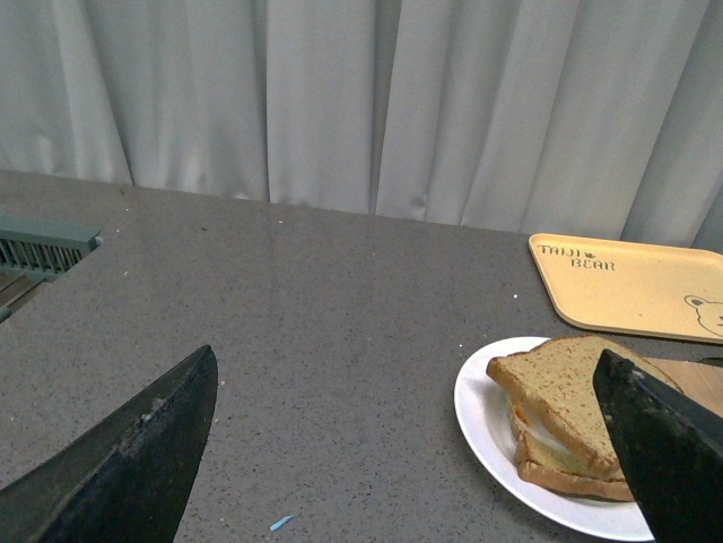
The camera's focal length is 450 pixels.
From the camera's point of view, which is nearer: pixel (88, 292) or pixel (26, 113)?
Answer:
Pixel (88, 292).
From the camera's point of view, which is nearer: pixel (497, 465) or pixel (690, 341)?
Answer:
Pixel (497, 465).
From the camera's point of view, which is nearer: pixel (663, 54) or pixel (383, 222)?
Answer:
Pixel (663, 54).
For this image, determine the depth of pixel (200, 511). No need to be exact.
Answer:
32 cm.
